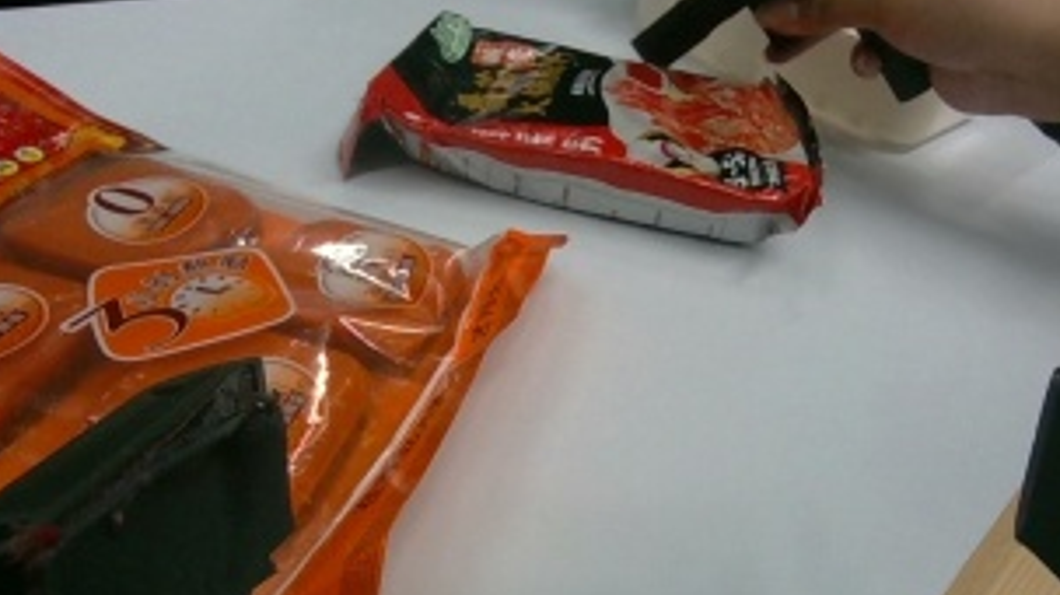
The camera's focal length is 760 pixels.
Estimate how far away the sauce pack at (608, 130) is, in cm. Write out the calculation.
Physical size: about 19.3 cm
Opposite edges: (372, 83), (821, 174)
Apparent size = sqrt((821 - 372)^2 + (174 - 83)^2) = 458 px
Depth = focal length * physical size / apparent size = 760 * 19.3 / 458 = 32.0 cm
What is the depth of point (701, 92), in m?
0.369
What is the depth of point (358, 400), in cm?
20.3
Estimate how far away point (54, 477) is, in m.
0.063
